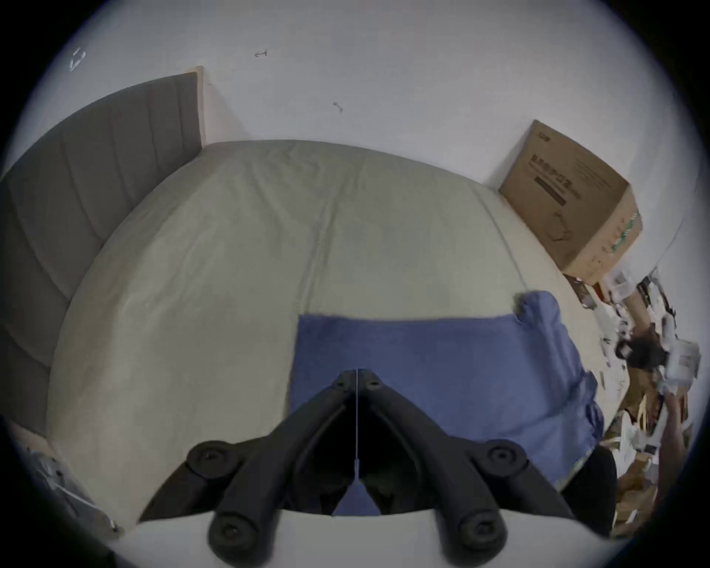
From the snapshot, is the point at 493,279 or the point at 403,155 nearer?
the point at 493,279

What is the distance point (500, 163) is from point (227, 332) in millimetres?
1281

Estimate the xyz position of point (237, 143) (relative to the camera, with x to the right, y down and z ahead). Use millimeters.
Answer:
(-481, -576, 642)

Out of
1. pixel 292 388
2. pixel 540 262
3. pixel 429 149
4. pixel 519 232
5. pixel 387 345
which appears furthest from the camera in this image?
pixel 429 149

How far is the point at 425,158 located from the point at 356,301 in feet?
2.813

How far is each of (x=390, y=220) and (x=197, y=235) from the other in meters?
0.398

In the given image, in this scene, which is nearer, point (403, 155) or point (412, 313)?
point (412, 313)

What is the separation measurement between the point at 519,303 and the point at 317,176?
0.592 meters

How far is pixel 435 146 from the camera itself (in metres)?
0.771

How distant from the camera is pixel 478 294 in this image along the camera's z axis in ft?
1.192

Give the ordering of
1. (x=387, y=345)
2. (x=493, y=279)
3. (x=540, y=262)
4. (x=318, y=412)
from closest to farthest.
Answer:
(x=318, y=412)
(x=387, y=345)
(x=493, y=279)
(x=540, y=262)

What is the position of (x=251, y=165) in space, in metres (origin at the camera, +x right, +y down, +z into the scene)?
(-0.311, -0.359, 0.516)

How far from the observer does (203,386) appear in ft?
0.602

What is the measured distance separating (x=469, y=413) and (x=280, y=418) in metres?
0.238

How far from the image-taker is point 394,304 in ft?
1.016

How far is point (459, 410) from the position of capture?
0.223 m

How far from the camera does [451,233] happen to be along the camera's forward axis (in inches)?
18.61

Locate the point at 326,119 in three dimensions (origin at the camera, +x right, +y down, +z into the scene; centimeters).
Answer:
(-11.5, -66.5, 67.1)

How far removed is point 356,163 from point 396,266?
46.7 centimetres

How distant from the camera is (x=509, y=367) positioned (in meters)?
0.274

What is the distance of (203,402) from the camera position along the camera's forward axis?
0.568 ft

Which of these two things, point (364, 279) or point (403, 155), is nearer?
point (364, 279)

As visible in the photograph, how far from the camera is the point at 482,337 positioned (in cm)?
30.1
